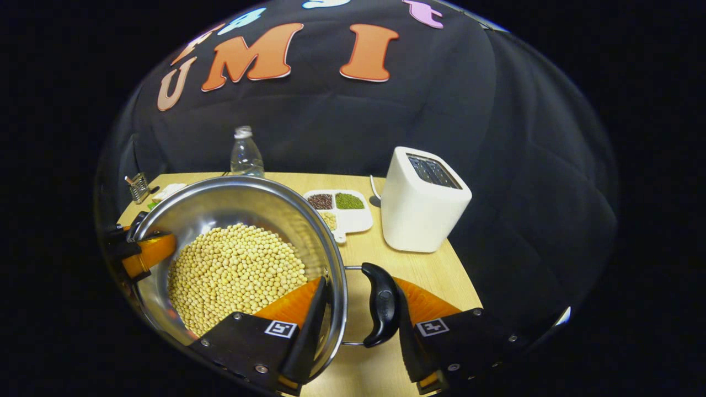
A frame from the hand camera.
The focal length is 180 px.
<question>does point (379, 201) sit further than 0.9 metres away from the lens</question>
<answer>No.</answer>
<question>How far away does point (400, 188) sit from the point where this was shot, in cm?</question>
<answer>28.6 centimetres.</answer>
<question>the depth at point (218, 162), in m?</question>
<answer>0.554 metres.</answer>
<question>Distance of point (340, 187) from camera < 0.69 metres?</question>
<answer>Yes.</answer>
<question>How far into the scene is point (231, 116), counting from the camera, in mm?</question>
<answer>447 millimetres.</answer>
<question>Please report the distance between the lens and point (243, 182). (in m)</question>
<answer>0.178 metres.</answer>
